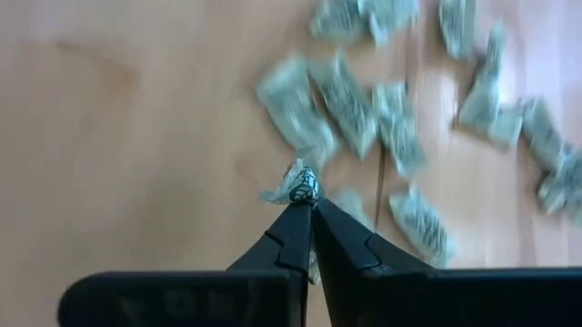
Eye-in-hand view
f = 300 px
(1) depth of the spot at 349,139
[meters] Format: JSON
Solution: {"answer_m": 0.157}
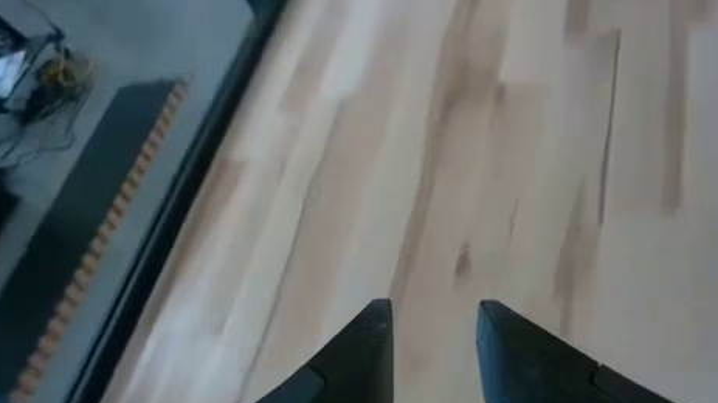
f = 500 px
(2) depth of the spot at 343,48
[meters] Format: JSON
Solution: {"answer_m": 0.508}
